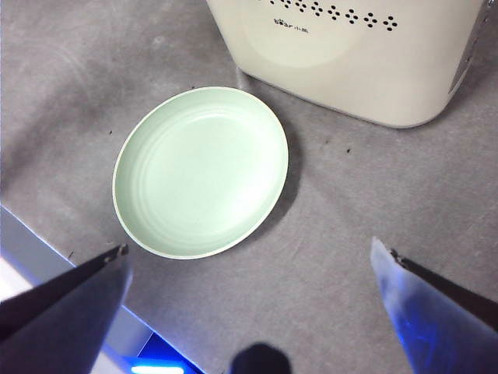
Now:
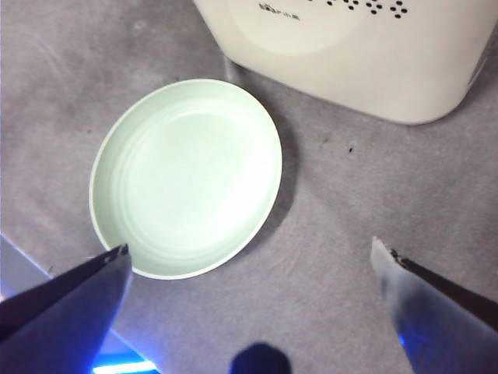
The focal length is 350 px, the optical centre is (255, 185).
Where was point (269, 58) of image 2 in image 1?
[279, 68]
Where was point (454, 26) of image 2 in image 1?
[434, 40]
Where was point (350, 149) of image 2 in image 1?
[348, 150]
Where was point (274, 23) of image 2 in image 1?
[284, 37]
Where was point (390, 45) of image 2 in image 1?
[382, 56]
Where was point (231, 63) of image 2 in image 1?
[243, 74]
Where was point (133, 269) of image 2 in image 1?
[150, 252]
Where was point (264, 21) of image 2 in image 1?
[275, 35]
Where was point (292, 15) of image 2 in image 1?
[301, 29]
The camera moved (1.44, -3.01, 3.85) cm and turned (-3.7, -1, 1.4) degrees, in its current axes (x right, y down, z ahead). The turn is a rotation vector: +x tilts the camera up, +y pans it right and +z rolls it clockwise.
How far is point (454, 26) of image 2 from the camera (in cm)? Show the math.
Match in image 1: (434, 40)
Lens distortion: small
Corrected for the turn = (434, 40) rotated by (3.7, 1, -1.4) degrees = (443, 7)
Shift in y = 7 - 26 = -19 px
Pixels from centre = 7 - 185 = -178 px
Depth = (focal length * move down - pixels from centre * move ahead) / shift = (350 * (-3.01) - (-178) * 3.85) / (-19) = (-1053.5 - (-685.3)) / (-19) = -368.2 / (-19) = 19.4 cm
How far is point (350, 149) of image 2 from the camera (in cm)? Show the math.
Match in image 1: (348, 150)
Lens distortion: small
Corrected for the turn = (348, 150) rotated by (3.7, 1, -1.4) degrees = (354, 124)
Shift in y = 124 - 149 = -25 px
Pixels from centre = 124 - 185 = -61 px
Depth = (focal length * move down - pixels from centre * move ahead) / shift = (350 * (-3.01) - (-61) * 3.85) / (-25) = (-1053.5 - (-234.85)) / (-25) = -818.65 / (-25) = 32.7 cm
